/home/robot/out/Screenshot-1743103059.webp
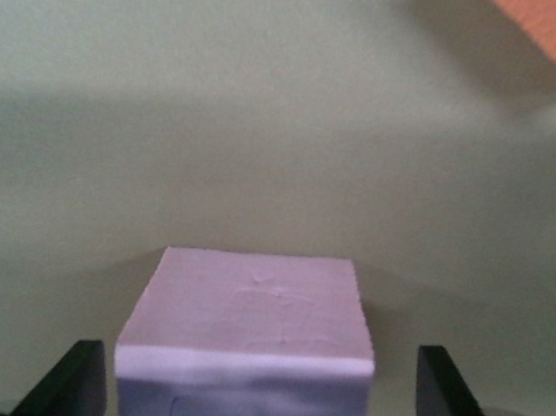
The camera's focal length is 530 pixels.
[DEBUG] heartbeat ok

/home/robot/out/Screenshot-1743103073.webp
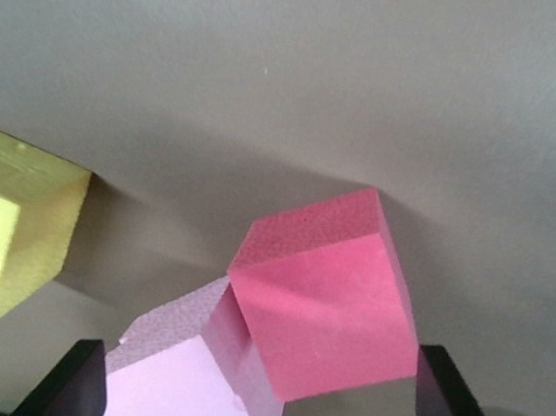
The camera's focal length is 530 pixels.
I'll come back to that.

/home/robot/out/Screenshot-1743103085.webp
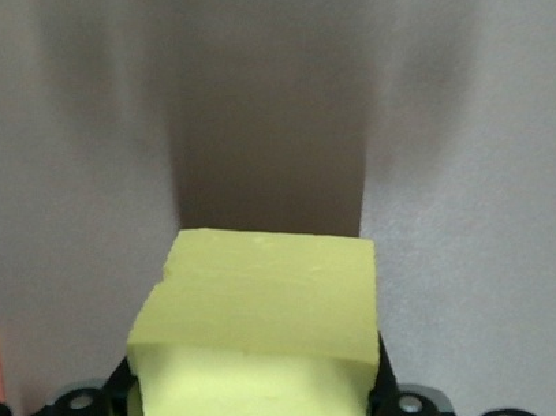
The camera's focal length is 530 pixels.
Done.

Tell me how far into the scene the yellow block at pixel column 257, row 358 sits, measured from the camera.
Depth: 4.9 inches.

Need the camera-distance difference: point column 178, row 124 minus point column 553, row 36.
My estimate is 1.1 inches.

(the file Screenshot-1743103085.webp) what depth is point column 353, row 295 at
Looks like 5.7 inches.

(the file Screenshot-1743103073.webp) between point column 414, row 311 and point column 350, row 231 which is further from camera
Looks like point column 414, row 311.

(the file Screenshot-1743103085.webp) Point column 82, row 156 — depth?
Point column 82, row 156 sits about 7.9 inches away.

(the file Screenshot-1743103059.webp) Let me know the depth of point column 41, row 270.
The camera is 7.3 inches from point column 41, row 270.

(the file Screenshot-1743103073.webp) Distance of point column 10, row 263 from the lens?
Its depth is about 8.7 inches.

